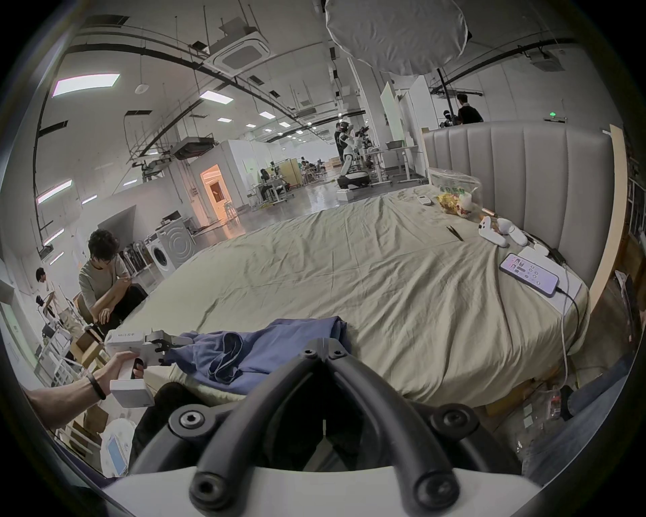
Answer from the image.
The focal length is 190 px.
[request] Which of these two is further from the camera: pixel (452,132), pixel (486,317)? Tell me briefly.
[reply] Pixel (452,132) is further away.
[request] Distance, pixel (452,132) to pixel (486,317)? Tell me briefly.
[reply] I get 839 millimeters.
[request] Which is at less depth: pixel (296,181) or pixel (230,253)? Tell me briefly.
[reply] Pixel (230,253), I think.
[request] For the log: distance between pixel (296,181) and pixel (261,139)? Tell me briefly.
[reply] The distance is about 2484 millimeters.
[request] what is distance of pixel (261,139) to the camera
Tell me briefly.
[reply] Close to 6642 millimeters.
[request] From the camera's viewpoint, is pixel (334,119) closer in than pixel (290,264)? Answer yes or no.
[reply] no
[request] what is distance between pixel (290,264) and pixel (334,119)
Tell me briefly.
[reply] Straight line: 7630 millimeters.
